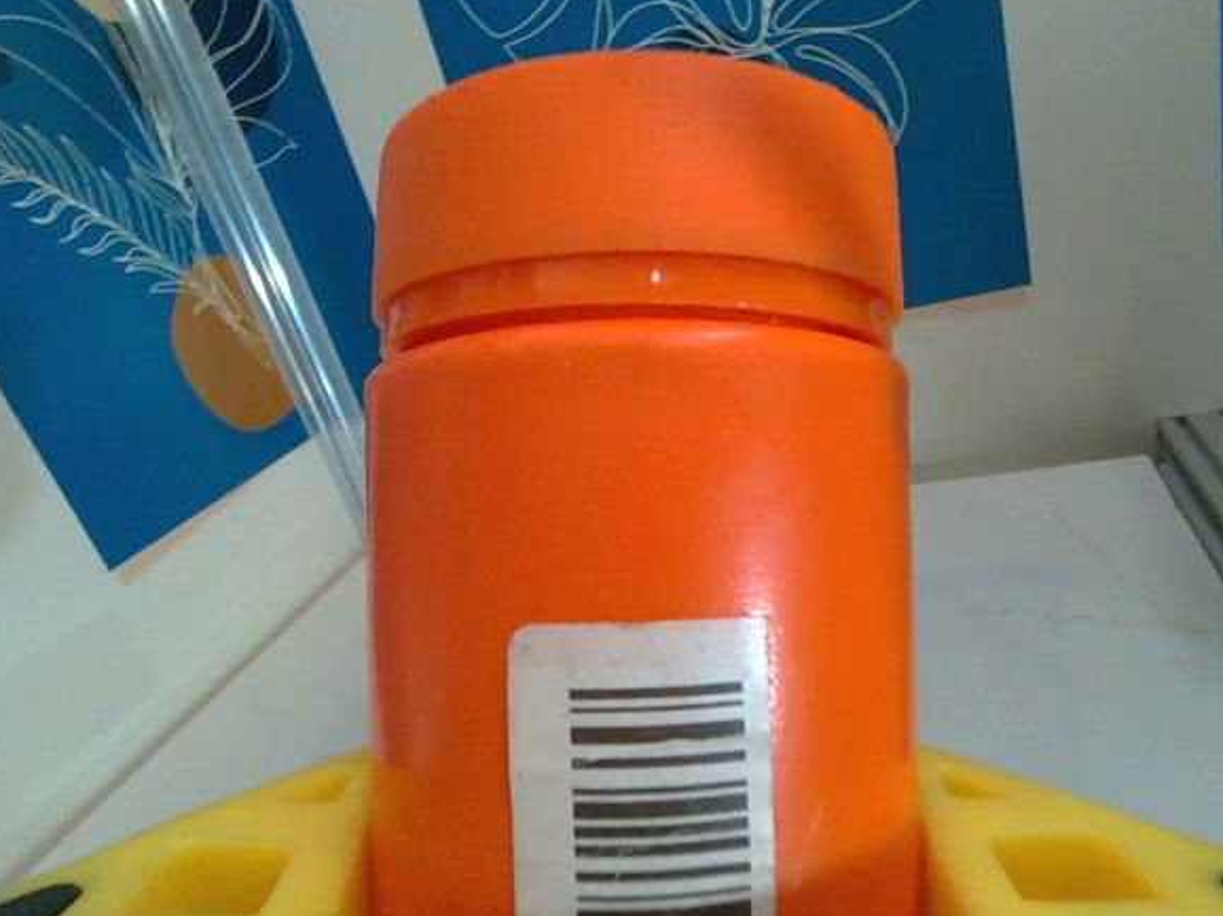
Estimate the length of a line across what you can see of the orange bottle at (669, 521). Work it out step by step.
Physical size ≈ 4.4 cm
Endpoints: (369, 521), (908, 521)
Size in pixels = 908 − 369 = 539 px
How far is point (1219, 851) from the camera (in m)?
0.063
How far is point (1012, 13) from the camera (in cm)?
54.7
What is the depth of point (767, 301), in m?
0.061
